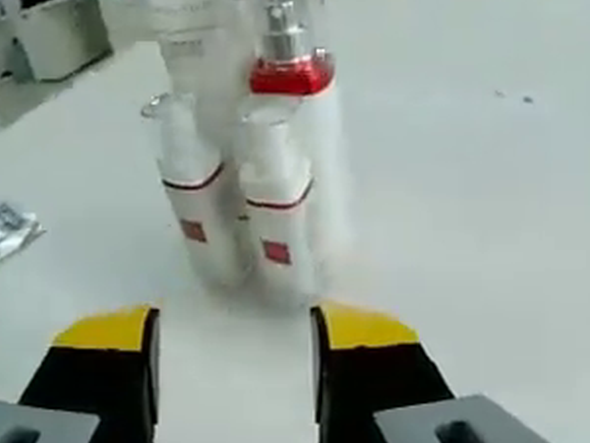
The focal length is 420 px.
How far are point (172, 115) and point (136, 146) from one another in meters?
0.262

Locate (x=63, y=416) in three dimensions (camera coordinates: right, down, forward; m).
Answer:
(-0.041, 0.040, 0.064)

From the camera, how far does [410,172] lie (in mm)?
328

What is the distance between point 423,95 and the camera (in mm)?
424

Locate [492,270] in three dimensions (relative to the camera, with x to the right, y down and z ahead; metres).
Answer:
(0.124, 0.036, 0.240)

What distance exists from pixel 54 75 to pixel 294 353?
150.66 inches

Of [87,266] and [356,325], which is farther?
[87,266]

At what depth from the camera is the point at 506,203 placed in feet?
0.921

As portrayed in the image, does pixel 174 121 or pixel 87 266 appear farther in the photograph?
pixel 87 266

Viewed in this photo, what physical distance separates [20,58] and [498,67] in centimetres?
436.2

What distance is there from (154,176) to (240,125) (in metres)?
0.229

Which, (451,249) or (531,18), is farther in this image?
(531,18)

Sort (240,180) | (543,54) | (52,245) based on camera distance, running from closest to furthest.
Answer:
(240,180)
(52,245)
(543,54)

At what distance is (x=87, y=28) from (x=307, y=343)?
3.934 m

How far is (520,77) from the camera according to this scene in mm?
426

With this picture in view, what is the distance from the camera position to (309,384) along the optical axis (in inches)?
8.10

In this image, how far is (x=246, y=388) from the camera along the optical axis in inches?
8.15

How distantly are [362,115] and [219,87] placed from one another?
0.817 feet

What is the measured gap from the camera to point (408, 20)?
653 mm

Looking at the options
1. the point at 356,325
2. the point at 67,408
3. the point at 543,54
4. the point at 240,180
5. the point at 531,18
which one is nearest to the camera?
the point at 67,408

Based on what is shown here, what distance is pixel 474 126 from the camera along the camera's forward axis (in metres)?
0.362

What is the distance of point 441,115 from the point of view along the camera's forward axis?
0.389 metres

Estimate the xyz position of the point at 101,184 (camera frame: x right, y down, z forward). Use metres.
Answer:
(-0.187, -0.031, 0.373)
